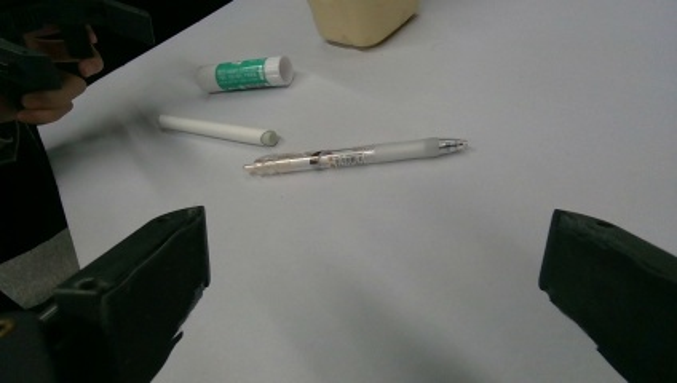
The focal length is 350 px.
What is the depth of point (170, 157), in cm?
29.9
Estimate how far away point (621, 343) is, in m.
0.063
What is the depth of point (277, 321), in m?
0.171
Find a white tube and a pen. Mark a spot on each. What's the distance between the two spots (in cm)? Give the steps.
White tube: pixel (254, 136), depth ≈ 26.1 cm
Pen: pixel (275, 163), depth ≈ 23.6 cm
Difference across the image ≈ 3.0 cm
Depth difference = 26.1 - 23.6 = 2.5 cm
Distance = sqrt(difference across the image^2 + depth difference^2) = sqrt(3.0^2 + 2.5^2) = 3.9 cm
